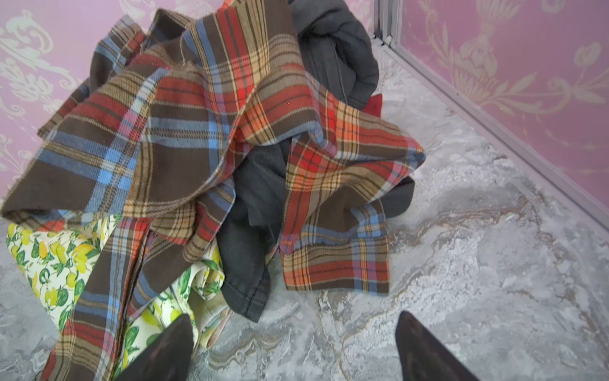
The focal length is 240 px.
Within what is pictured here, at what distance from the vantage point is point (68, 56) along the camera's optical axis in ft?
1.156

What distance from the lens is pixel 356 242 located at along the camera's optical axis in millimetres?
232

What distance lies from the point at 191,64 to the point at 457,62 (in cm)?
38.5

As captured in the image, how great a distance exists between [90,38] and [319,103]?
1.300 ft

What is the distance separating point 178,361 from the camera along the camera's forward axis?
7.9 centimetres

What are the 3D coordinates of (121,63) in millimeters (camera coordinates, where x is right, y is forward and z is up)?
(-178, 227, 116)

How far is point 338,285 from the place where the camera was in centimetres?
24.4

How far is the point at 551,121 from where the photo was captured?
0.949ft

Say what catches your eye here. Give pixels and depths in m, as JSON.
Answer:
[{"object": "corner post", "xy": [388, 8], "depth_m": 0.450}, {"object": "cloth", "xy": [254, 215], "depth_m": 0.230}, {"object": "plaid shirt", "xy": [175, 125], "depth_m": 0.172}]

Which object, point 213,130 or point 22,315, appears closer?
point 213,130

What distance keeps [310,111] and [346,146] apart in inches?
2.31

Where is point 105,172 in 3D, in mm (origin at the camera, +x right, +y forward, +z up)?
(-127, 148, 11)

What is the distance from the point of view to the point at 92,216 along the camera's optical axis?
15.1cm

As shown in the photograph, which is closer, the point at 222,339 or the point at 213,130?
the point at 213,130

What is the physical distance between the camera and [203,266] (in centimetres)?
21.6

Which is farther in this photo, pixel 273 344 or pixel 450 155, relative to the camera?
pixel 450 155

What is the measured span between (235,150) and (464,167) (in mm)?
248

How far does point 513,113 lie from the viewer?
0.328 metres
